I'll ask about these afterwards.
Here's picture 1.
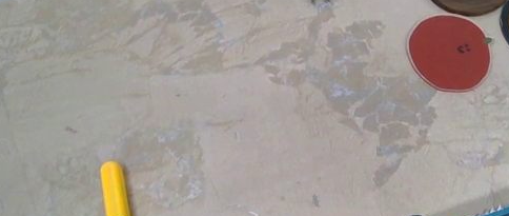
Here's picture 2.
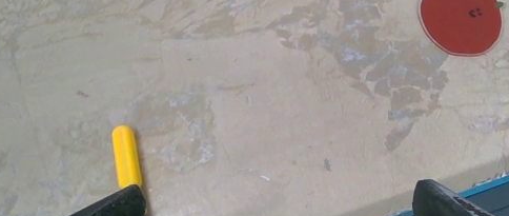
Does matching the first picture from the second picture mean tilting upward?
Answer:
Yes
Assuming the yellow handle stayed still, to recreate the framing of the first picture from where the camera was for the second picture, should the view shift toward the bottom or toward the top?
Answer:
Toward the top
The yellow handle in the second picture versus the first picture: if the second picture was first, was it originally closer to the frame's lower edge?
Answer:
No
